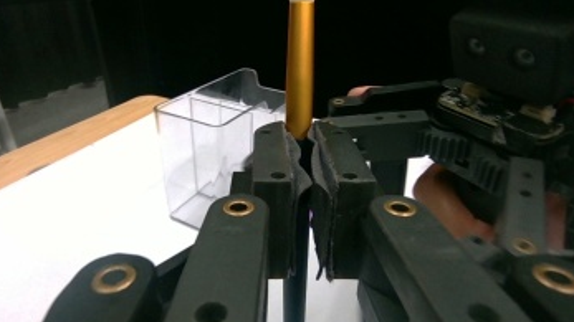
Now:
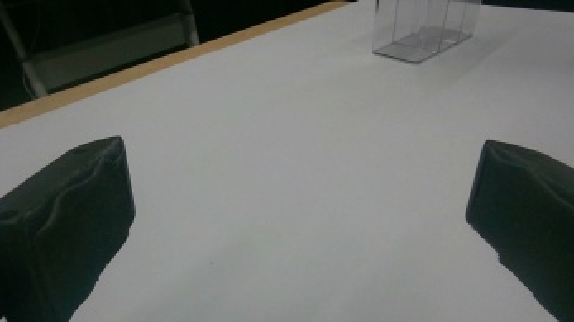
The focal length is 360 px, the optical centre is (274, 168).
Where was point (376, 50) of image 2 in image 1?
[174, 211]
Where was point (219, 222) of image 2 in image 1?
out of view
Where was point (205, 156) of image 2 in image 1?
out of view
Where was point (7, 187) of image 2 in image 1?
out of view
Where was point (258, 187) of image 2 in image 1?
out of view
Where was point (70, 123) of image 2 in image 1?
out of view
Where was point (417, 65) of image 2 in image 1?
hidden
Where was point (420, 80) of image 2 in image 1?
hidden
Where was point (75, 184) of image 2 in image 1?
on the gripper
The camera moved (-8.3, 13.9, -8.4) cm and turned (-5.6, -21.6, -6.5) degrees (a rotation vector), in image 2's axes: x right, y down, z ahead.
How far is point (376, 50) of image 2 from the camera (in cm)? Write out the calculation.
Match in image 1: (174, 211)
Lens distortion: small
Without the rotation = (174, 211) rotated by (5.6, 21.6, 6.5) degrees = (310, 171)
Parallax in y = 171 - 50 = 121 px
Pixels from centre = 171 - 168 = 3 px
Depth = (focal length × move down - pixels from centre × move ahead) / parallax = (360 × 13.9 - 3 × (-8.4)) / 121 = (5004 - (-25.2)) / 121 = 5029.2 / 121 = 41.6 cm
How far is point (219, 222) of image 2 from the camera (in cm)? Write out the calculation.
Match in image 1: out of view, so can't triangulate
Depth by eye ≈ 21.2 cm
